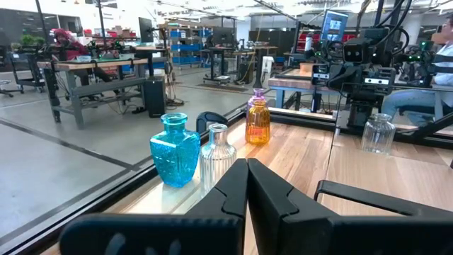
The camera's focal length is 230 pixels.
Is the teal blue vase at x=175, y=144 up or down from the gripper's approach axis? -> It's down in the gripper's frame.
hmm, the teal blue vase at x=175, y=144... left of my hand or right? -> Looks like left.
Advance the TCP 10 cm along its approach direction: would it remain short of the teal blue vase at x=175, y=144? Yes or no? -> yes
